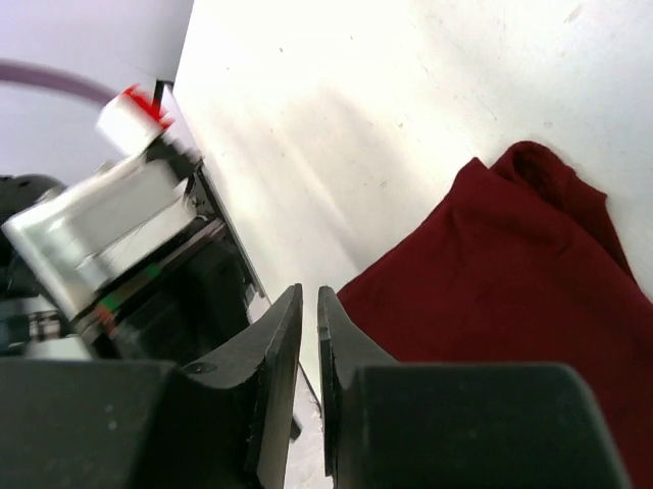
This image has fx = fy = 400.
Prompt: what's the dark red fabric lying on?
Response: a white tabletop

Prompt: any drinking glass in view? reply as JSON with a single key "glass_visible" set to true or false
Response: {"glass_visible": false}

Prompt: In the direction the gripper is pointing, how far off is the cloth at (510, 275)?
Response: about 44 millimetres

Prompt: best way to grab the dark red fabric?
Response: pinch a raised fold

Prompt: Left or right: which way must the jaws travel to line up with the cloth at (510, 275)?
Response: right

